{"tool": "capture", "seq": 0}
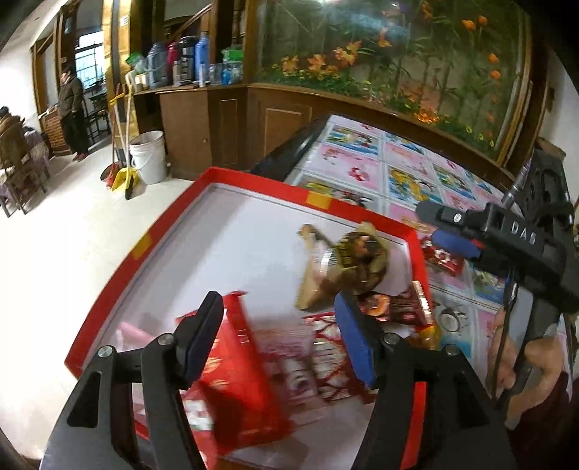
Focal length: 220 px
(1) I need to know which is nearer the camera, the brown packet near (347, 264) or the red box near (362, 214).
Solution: the brown packet
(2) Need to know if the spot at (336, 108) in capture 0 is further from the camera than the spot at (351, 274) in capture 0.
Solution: yes
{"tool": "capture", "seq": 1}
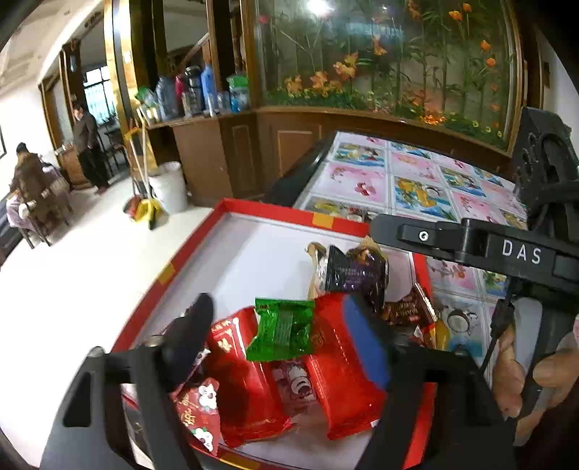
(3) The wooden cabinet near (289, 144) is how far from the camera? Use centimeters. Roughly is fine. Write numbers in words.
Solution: one hundred thirty-three centimetres
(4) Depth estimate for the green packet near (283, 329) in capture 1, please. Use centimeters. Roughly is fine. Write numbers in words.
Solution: thirteen centimetres
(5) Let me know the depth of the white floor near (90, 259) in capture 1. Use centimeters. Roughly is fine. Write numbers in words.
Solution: one hundred thirty-five centimetres
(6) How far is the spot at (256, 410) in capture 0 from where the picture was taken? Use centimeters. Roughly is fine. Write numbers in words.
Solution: nine centimetres
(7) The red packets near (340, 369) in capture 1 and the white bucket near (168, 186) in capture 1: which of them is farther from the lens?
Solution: the white bucket
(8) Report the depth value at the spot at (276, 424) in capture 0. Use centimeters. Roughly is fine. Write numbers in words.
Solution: nine centimetres
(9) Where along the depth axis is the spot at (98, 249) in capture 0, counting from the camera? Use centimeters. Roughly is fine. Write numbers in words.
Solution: one hundred six centimetres
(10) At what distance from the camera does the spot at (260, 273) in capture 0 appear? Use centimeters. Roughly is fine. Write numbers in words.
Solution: nineteen centimetres
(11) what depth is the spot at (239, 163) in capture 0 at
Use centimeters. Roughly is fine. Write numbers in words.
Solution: one hundred fifty-two centimetres
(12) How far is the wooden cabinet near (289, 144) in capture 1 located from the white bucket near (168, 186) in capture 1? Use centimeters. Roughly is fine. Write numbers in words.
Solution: ninety-six centimetres
